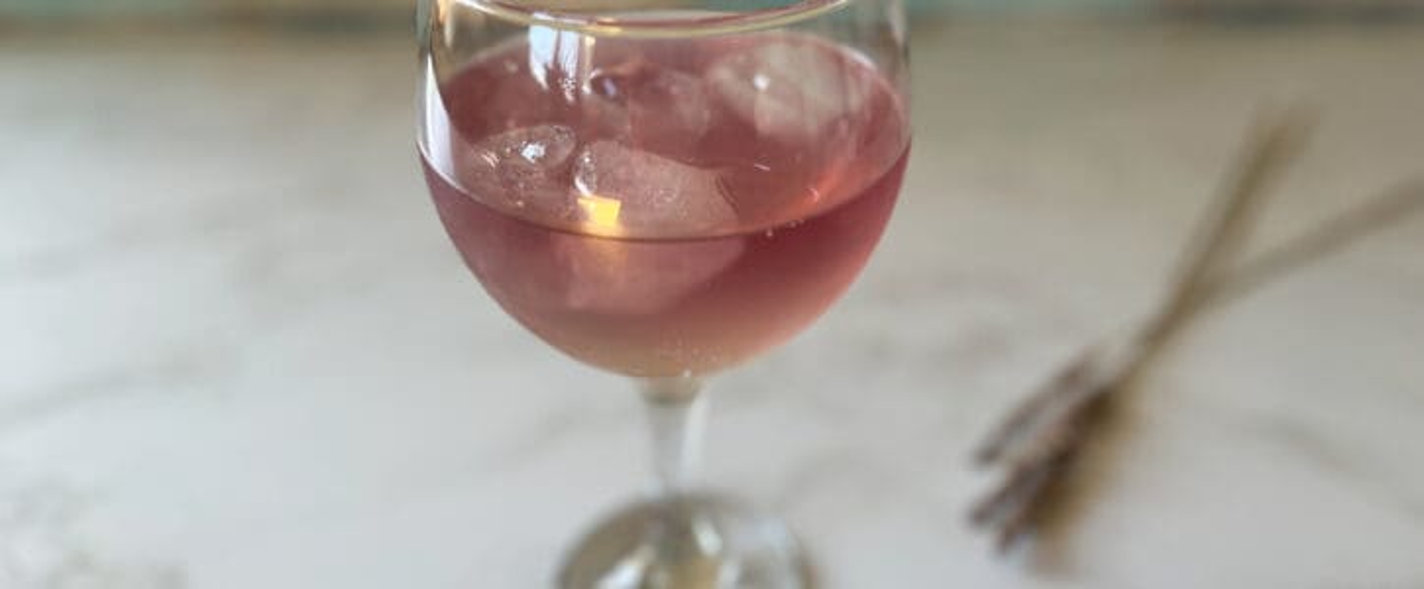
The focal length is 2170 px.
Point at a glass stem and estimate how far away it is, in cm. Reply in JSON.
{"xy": [674, 430], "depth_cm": 44.2}
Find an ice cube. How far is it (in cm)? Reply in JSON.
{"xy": [639, 271], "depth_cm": 35.8}
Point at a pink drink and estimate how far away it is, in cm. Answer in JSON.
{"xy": [666, 187], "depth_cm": 35.8}
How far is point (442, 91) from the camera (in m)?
0.376
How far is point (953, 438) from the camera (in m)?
0.481
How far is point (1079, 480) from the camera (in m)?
0.470
